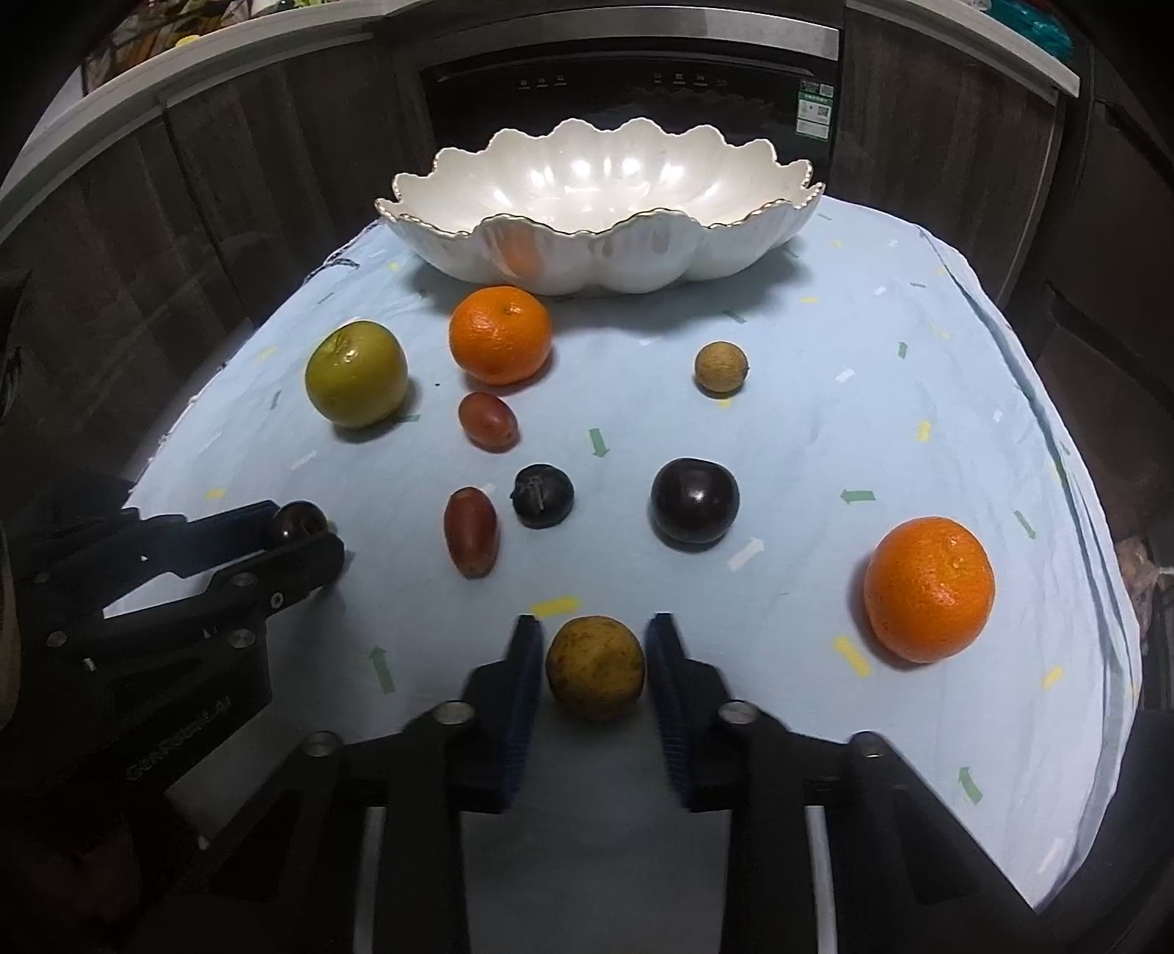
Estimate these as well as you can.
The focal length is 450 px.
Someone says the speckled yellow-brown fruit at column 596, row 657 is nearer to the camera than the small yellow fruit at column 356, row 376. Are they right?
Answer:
Yes.
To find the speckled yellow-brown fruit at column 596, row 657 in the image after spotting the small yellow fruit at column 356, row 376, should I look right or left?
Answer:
Right.
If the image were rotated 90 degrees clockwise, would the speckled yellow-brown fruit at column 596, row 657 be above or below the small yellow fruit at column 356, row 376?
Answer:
Below.
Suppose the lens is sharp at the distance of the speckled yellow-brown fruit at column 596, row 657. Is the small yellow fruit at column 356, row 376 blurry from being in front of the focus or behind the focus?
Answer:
Behind the focus.
